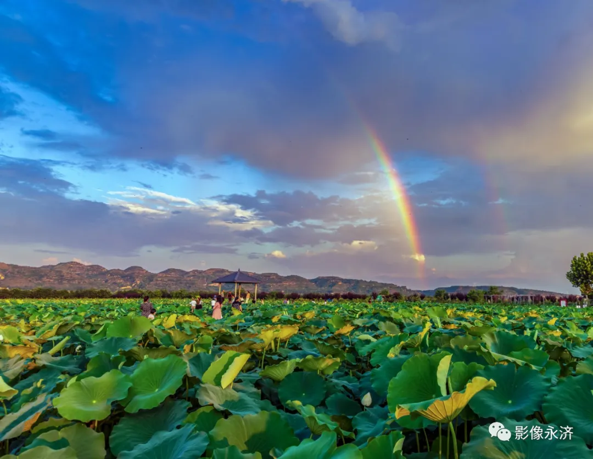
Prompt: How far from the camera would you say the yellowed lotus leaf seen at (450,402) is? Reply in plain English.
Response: That's 1.98 metres.

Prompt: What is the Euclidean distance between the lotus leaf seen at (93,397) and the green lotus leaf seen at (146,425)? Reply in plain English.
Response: Just about 0.32 metres.

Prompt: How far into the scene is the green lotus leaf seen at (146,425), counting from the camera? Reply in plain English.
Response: Maybe 2.45 metres.

